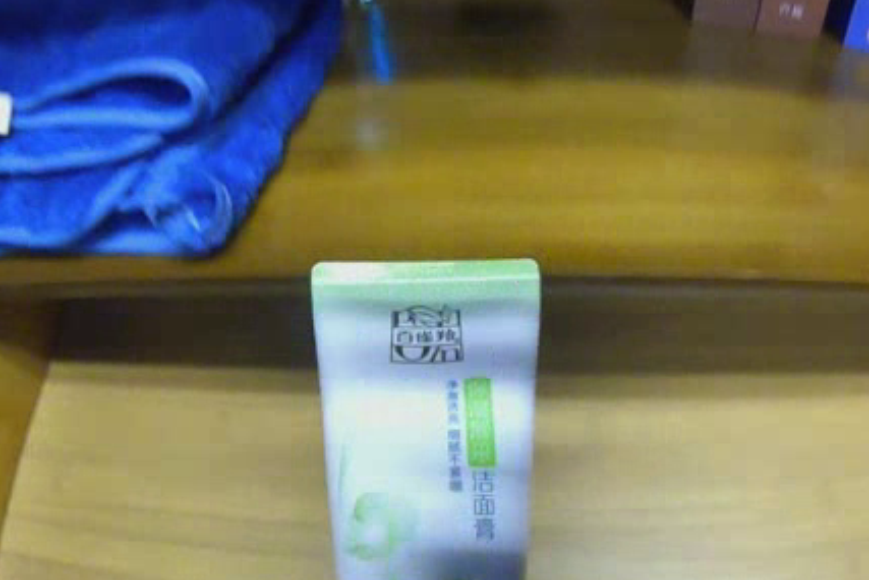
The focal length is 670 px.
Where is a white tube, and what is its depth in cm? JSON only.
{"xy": [426, 326], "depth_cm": 11.6}
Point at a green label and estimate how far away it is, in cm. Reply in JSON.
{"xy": [479, 387], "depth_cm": 11.8}
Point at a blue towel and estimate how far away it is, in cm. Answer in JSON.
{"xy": [137, 184], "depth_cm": 20.1}
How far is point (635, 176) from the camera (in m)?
0.218
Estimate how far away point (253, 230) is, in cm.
21.8
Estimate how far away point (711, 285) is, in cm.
19.3
